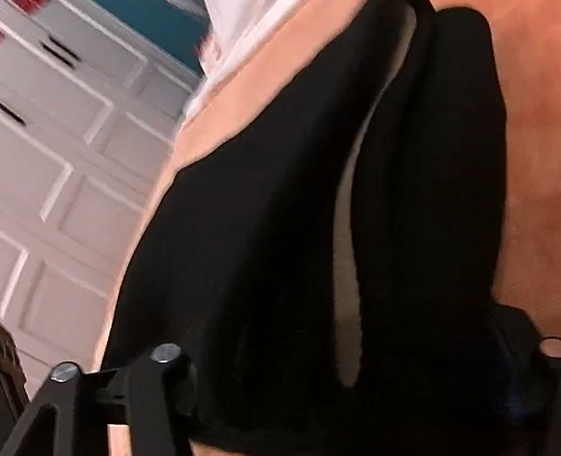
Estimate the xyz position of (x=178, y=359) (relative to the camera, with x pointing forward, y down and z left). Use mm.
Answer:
(83, 31, 25)

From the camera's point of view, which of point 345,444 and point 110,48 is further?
point 110,48

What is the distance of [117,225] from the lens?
1.416 m

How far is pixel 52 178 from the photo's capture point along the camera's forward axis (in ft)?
4.224

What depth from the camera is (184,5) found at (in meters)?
1.382

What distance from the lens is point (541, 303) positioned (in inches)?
2.92

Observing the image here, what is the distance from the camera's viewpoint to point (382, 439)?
0.078 m

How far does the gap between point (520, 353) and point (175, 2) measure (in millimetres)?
1709

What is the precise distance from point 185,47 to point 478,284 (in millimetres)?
2090

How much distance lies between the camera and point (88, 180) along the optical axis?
1.395 m

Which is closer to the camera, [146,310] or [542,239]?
[542,239]

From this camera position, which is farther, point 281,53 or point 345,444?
point 281,53

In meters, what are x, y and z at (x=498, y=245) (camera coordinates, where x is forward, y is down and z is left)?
(0.089, 0.006, -0.057)

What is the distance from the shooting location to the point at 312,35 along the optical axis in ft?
1.285

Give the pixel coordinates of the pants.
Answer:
(271, 220)

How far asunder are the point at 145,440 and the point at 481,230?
0.092 metres

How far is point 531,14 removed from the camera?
0.370ft

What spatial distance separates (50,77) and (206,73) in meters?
0.839
